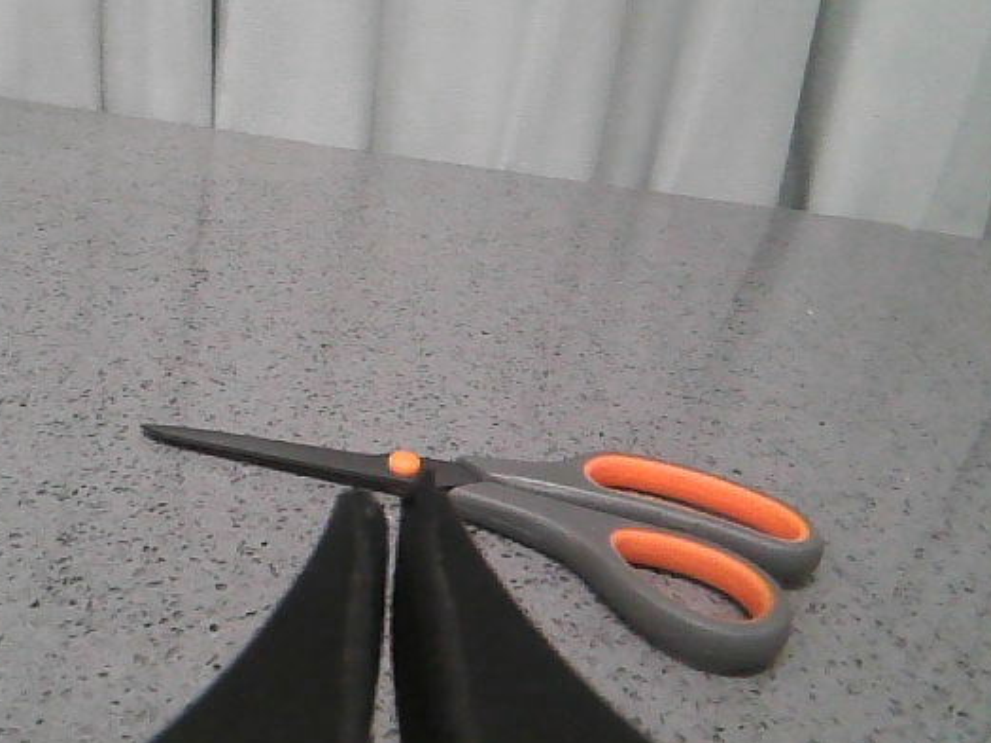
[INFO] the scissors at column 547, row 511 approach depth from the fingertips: 130 millimeters.
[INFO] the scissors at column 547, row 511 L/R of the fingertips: Right.
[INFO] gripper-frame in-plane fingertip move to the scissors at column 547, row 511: Right 45 millimeters; down 80 millimeters.
